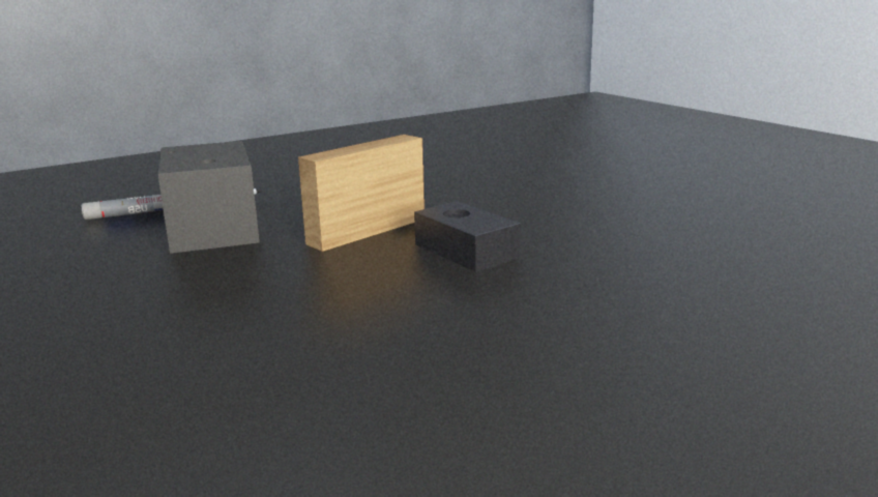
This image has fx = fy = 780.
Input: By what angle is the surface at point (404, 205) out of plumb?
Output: 0°
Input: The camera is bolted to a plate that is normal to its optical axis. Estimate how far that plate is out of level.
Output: 70°
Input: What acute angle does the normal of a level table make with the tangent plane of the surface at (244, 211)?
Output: 0°
